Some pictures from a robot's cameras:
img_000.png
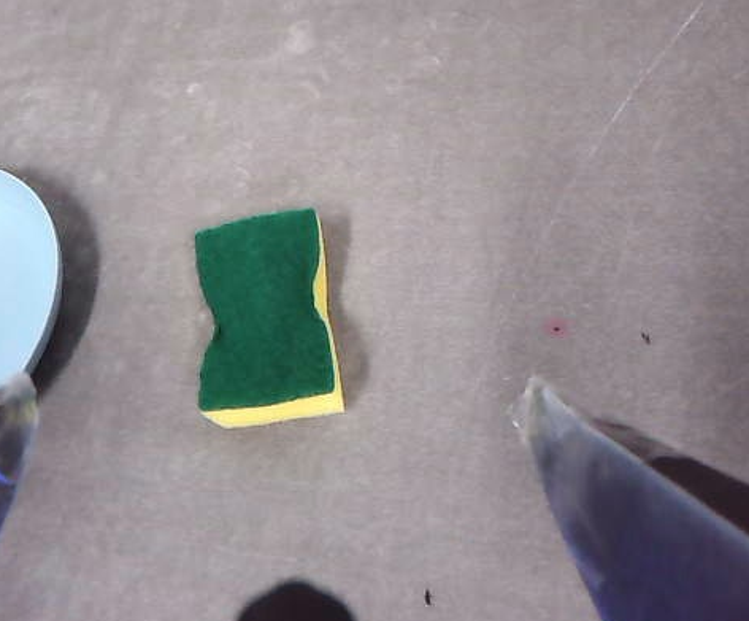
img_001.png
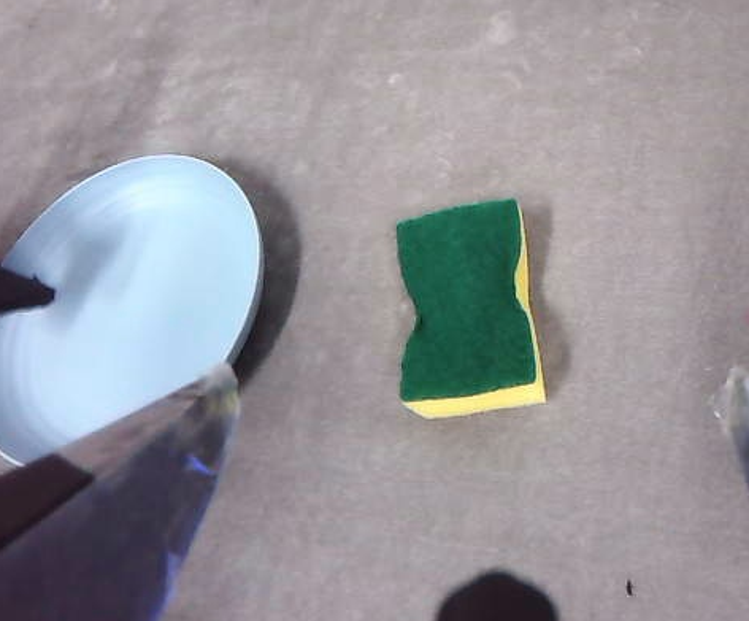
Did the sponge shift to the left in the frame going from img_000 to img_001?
no
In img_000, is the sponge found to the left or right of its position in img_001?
left
